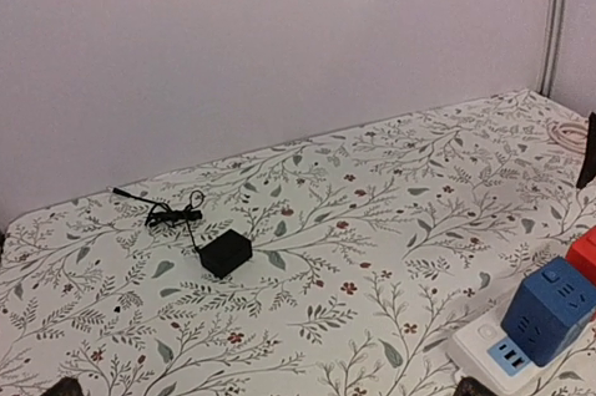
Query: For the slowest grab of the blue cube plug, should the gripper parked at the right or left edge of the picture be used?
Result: left
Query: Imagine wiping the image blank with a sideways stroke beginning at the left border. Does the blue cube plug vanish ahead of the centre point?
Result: no
